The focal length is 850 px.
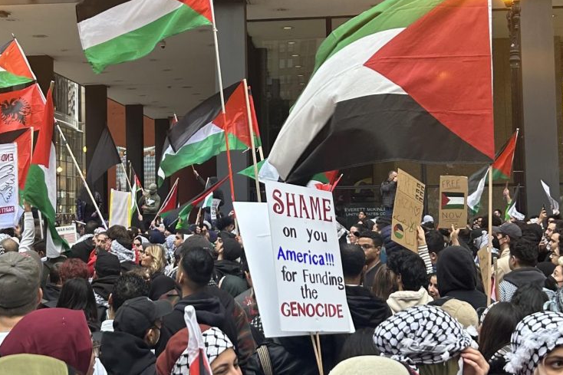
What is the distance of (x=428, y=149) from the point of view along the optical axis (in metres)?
5.72

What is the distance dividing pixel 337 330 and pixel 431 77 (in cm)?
221

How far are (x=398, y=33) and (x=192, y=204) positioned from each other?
7.56 metres

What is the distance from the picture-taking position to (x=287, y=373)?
4655 mm

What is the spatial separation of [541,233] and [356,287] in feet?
29.0

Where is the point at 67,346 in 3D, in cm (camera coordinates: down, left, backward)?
(69, 92, -363)

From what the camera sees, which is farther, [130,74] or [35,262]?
[130,74]

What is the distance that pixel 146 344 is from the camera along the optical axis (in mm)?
5031

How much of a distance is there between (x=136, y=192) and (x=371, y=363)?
18341 millimetres

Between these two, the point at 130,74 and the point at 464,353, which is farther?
the point at 130,74

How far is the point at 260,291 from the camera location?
180 inches

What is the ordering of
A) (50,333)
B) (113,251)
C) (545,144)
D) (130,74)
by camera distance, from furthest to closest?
(130,74) → (545,144) → (113,251) → (50,333)

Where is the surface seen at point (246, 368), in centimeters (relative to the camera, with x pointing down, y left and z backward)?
(99, 19, -463)

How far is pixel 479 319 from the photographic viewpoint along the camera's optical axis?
19.8 feet

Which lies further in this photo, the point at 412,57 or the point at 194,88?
the point at 194,88

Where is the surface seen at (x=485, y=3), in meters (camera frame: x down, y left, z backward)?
(-1.27, -1.41, -5.93)

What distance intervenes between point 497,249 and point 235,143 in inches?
158

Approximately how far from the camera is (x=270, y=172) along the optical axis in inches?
344

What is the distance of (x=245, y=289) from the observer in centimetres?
802

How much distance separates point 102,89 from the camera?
3546 cm

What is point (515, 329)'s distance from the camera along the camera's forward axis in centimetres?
381

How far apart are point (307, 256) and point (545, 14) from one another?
873 inches

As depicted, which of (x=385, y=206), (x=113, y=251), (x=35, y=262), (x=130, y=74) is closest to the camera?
(x=35, y=262)
